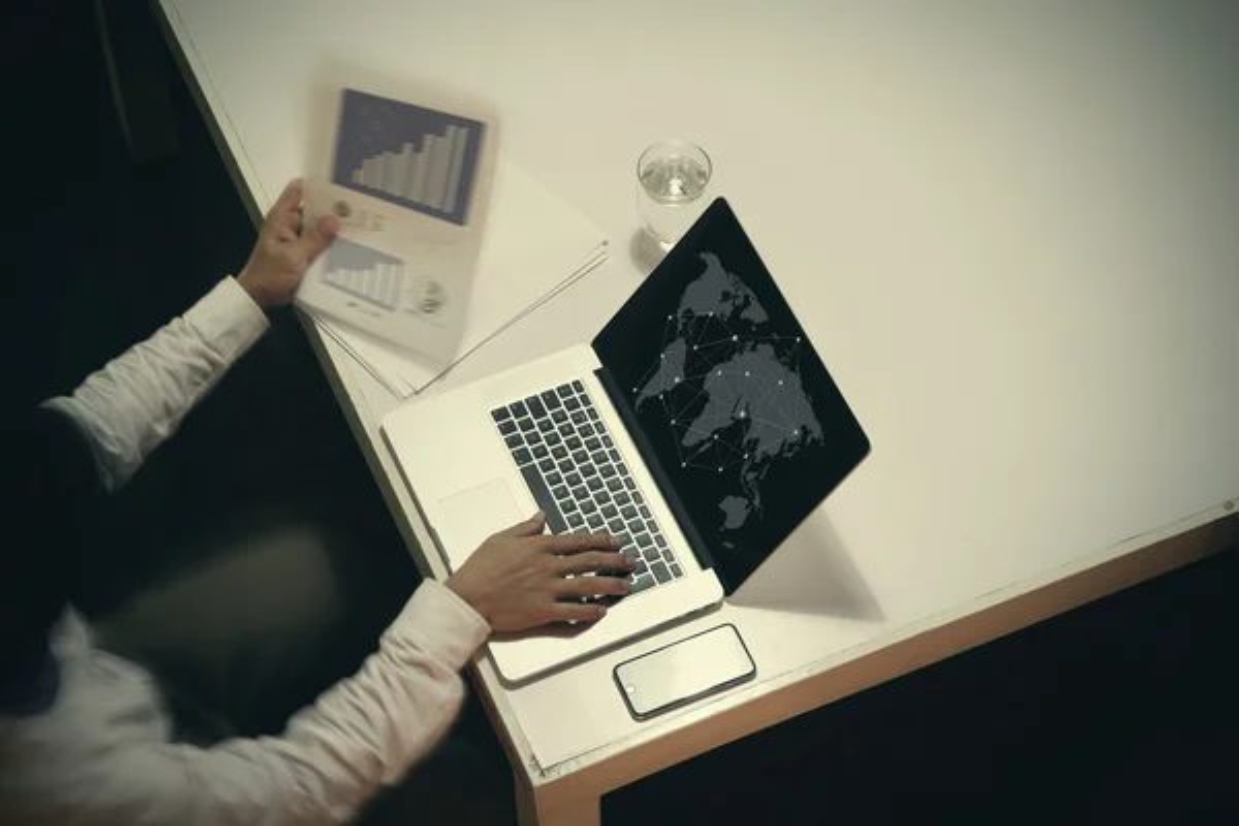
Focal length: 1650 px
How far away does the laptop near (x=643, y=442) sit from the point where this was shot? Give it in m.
1.6 m

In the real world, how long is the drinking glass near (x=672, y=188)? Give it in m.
0.1 m

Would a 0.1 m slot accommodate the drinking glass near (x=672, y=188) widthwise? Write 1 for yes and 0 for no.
1

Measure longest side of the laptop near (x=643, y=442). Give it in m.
0.4 m

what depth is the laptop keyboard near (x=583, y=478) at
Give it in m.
1.6 m

